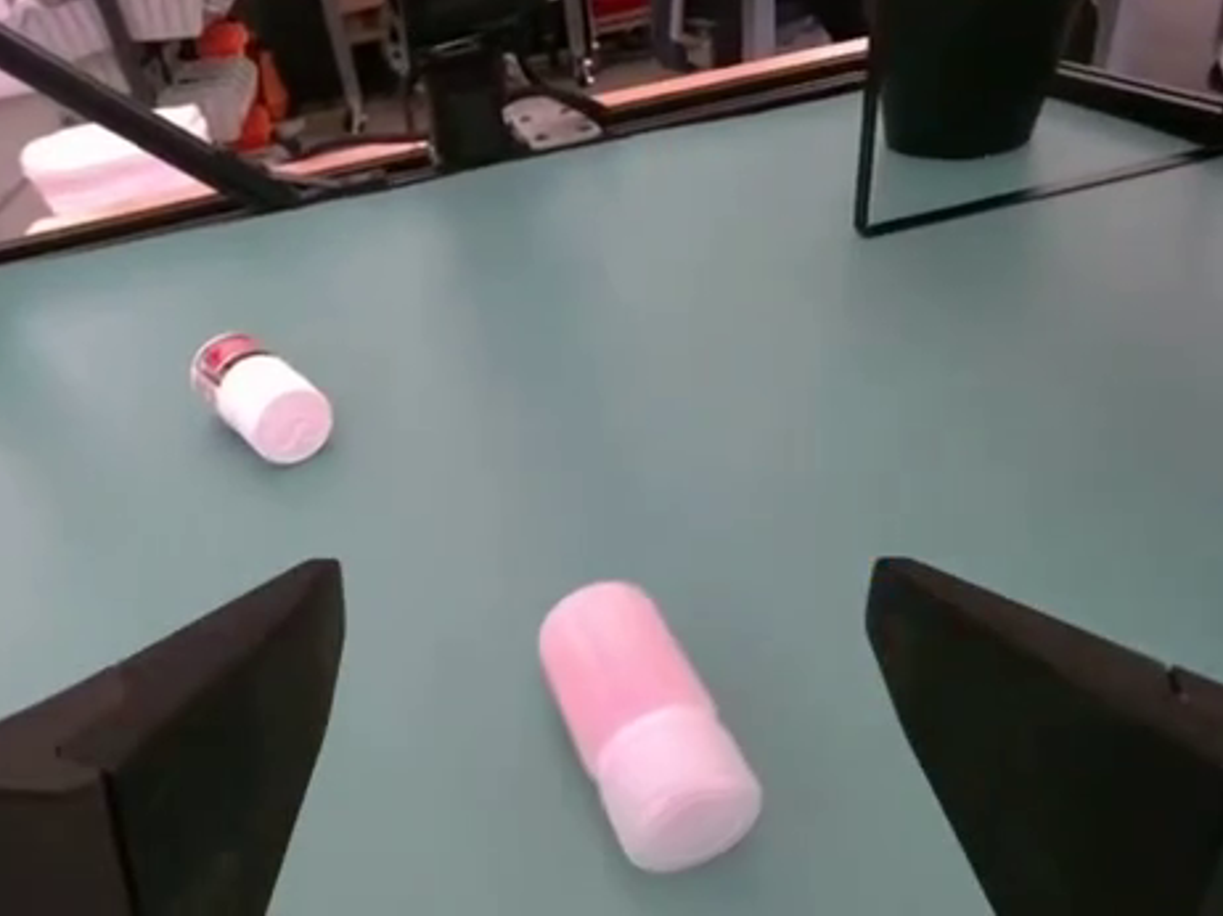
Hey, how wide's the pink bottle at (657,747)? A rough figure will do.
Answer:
3 cm.
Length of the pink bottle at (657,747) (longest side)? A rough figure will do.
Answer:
7 cm.
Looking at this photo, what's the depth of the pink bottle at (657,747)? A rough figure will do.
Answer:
18 cm.
